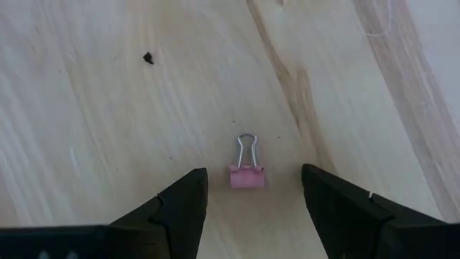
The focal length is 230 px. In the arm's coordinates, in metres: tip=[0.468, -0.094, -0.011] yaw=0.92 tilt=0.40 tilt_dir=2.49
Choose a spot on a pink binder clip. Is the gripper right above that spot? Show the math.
Pink binder clip: pixel (247, 175)
Going straight down, the gripper lands at: (253, 172)
Gap right in the image: about -0.004 m
Gap up in the image: about 0.000 m
Image right, in the arm's axes = (cos(yaw), sin(yaw)) = (cos(0.92), sin(0.92)) = (0.606, 0.796)
Image up, in the arm's axes = (-sin(yaw), cos(yaw)) = (-0.796, 0.606)
Move = gap right * image right + gap up * image up = -0.004 * (0.606, 0.796) + 0.000 * (-0.796, 0.606) = (-0.002, -0.003) m
Goal = tip + move = (0.468, -0.094) + (-0.002, -0.003) = (0.466, -0.097) m
Distance to move = sqrt((-0.002)^2 + (-0.003)^2) = 0.004 m
Lined up (within 0.02 m)? 0.004 < 0.02, so yes
